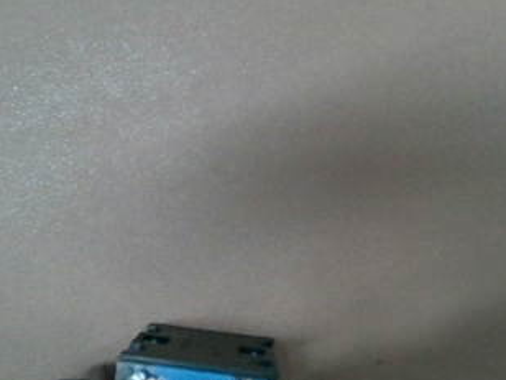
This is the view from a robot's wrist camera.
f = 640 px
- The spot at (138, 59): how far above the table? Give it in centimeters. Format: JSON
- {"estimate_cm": 0.0}
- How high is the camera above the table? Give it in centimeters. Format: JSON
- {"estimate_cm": 15.7}
